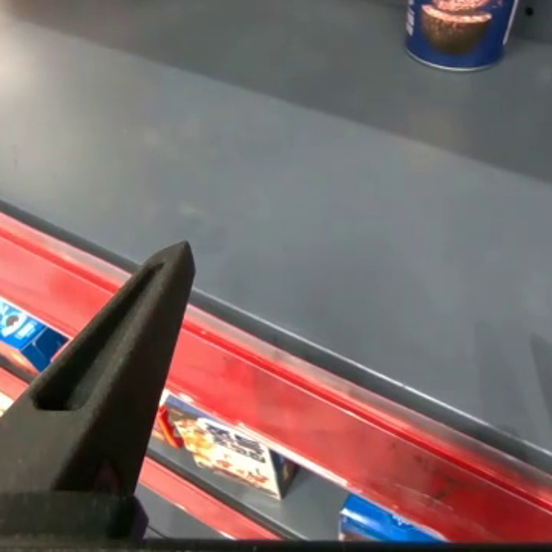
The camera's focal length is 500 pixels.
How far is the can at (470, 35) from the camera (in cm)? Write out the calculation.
Physical size ≈ 5.9 cm
Endpoints: (408, 35), (508, 35)
Size in pixels = 508 − 408 = 100 px
Depth = focal length × physical size / size in pixels = 500 × 5.9 / 100 = 29.5 cm
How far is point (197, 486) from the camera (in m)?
0.519
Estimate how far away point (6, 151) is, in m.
0.241
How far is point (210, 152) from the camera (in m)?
0.240
